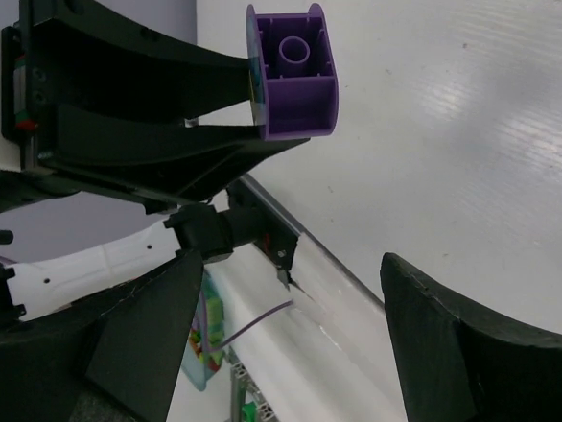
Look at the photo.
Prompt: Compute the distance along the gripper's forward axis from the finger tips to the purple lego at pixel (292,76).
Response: 7 cm

